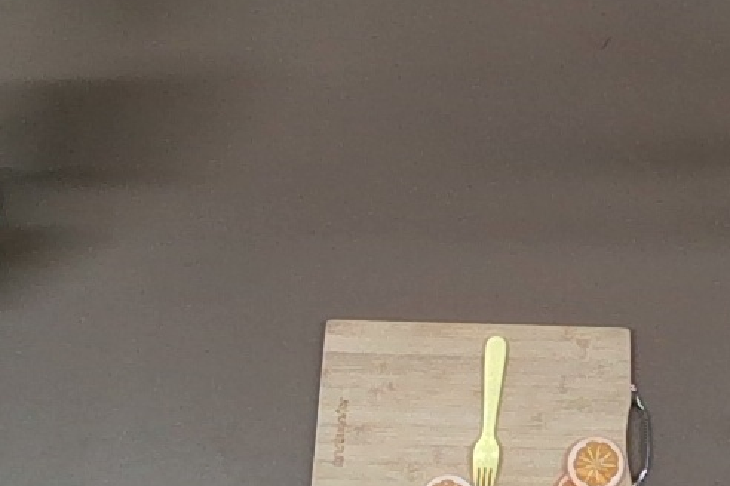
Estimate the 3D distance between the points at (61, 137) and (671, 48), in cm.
73.5
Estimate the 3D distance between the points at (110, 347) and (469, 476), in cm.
42.0
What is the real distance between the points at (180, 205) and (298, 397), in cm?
26.7
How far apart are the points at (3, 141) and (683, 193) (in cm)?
80.2
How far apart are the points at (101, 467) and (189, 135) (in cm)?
38.2
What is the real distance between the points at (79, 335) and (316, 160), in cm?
32.4
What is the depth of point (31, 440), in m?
1.04
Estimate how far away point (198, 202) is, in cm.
113.3
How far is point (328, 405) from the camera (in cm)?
103.4
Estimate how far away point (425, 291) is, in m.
1.09
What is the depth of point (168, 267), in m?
1.11
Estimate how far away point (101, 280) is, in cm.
110.2
